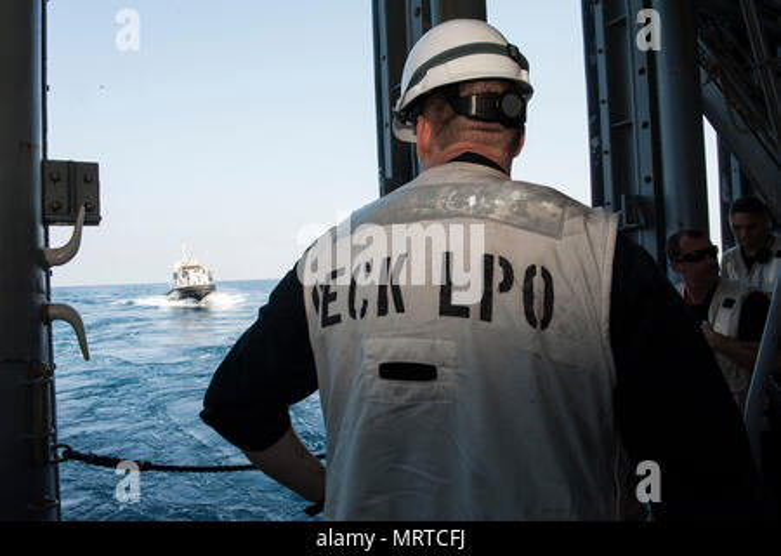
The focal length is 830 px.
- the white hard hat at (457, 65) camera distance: 154 centimeters.
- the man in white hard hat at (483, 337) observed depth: 148 centimeters.
